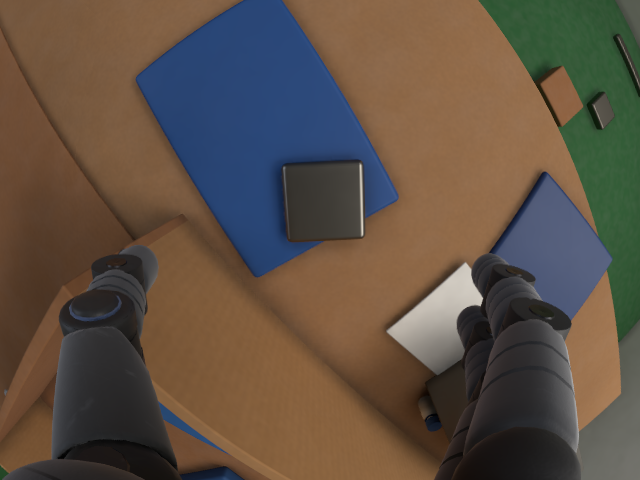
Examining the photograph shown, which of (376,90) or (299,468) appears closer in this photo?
(299,468)

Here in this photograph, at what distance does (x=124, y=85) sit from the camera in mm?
320

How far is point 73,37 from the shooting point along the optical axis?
0.957ft

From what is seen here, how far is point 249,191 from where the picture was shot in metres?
0.350

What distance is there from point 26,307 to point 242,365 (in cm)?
49.4

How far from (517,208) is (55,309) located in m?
0.503

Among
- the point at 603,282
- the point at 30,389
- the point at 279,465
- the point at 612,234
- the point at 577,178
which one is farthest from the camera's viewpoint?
the point at 612,234

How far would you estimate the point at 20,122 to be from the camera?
314mm

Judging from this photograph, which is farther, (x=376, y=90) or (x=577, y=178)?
(x=577, y=178)

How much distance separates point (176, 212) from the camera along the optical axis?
1.212 ft

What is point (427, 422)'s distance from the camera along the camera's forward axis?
40.9 cm

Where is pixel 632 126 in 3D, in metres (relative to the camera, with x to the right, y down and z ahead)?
(1.618, -0.588, 1.000)

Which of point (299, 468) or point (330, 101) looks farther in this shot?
point (330, 101)

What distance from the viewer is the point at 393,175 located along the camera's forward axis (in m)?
0.359

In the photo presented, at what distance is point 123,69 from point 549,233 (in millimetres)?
616

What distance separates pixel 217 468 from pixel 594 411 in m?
0.917

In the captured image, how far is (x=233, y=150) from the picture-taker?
0.337m

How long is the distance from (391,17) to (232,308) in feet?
1.249

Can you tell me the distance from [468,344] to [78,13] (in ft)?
1.911

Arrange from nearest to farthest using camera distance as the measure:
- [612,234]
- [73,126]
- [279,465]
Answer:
[279,465] → [73,126] → [612,234]

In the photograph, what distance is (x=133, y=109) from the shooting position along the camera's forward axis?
1.083ft

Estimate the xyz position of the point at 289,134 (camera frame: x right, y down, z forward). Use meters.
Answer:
(-0.033, -0.115, 0.333)

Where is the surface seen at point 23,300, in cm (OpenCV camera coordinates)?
(-55.2, 11.3, 40.2)
